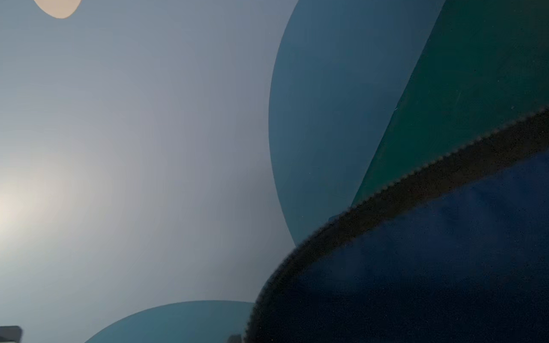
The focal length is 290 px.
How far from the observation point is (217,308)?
1.820ft

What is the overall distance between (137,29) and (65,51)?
0.117 meters

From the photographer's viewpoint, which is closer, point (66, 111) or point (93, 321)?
point (66, 111)

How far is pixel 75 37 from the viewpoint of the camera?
0.418m

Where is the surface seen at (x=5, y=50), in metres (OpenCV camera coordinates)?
(-0.415, -0.175, 0.399)

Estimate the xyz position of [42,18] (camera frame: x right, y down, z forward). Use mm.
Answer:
(-354, -219, 403)

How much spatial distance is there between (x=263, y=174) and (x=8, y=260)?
48.1 cm

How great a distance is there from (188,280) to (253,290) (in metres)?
0.129

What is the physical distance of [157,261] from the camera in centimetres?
51.1

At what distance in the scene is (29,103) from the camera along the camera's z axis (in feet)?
1.373

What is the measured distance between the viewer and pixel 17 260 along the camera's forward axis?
45.7 centimetres

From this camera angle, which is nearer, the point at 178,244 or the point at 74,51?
the point at 74,51

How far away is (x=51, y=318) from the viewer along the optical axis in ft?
1.604

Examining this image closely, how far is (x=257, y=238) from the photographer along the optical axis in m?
0.542

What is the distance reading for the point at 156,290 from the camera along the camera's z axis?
1.710ft

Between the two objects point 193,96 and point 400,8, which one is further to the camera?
point 400,8

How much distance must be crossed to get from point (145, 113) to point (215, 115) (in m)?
0.118

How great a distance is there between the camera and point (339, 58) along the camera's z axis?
0.504 meters

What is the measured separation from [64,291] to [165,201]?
25.3 centimetres

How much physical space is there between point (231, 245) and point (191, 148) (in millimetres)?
183

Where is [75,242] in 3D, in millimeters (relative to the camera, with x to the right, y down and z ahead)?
(-360, 118, 472)
